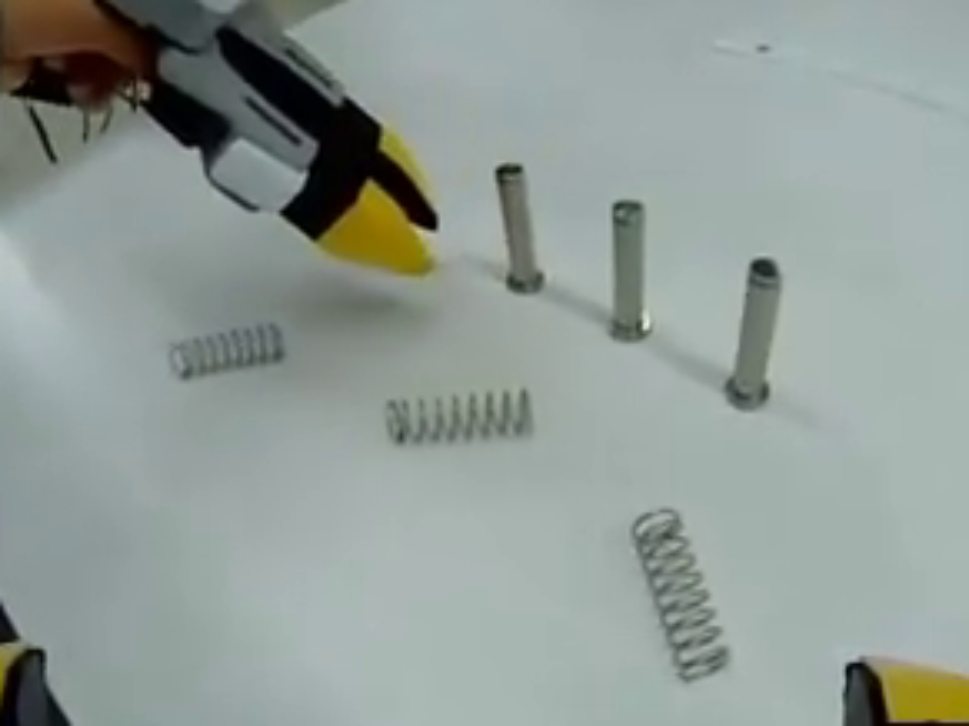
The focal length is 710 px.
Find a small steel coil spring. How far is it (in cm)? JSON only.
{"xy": [487, 414], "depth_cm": 26.1}
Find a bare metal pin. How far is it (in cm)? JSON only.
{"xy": [747, 387], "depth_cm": 23.7}
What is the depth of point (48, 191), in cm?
52.8
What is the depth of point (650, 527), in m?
0.213
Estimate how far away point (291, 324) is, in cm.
32.5
